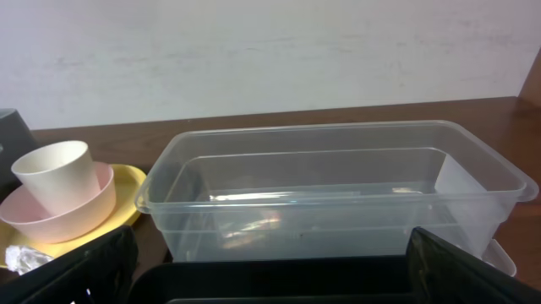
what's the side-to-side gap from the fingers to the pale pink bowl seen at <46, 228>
left: 23.8 cm
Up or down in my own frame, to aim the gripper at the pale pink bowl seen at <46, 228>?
down
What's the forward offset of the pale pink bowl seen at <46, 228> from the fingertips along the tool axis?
~15.6 cm
